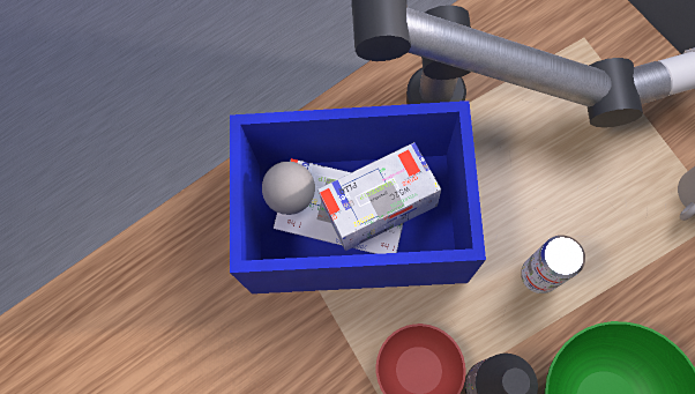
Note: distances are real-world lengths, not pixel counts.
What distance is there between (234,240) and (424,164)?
0.24 meters

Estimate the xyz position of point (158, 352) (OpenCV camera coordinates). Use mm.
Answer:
(-260, 214, 1018)

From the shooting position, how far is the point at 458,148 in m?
0.94

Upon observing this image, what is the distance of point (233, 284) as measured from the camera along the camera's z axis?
1040mm

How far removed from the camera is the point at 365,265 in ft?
2.85

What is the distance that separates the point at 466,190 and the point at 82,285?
0.56m

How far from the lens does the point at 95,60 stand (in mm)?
1990

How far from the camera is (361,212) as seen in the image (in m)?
0.86

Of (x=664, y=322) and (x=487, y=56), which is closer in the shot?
(x=487, y=56)

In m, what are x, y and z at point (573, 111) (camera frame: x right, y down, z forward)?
(0.331, -0.126, 1.094)

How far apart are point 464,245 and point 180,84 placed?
1.24m

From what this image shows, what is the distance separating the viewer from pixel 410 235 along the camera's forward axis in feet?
3.44

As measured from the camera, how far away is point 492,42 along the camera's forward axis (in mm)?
893

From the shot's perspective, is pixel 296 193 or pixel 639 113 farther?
pixel 639 113

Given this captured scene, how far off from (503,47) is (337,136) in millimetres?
241

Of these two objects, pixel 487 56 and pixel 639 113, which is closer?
pixel 487 56

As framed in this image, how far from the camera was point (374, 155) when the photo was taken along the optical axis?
1.06m

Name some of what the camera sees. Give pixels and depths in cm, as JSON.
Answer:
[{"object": "bottle", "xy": [501, 385], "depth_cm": 82.8}, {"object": "can", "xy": [553, 264], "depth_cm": 89.9}]
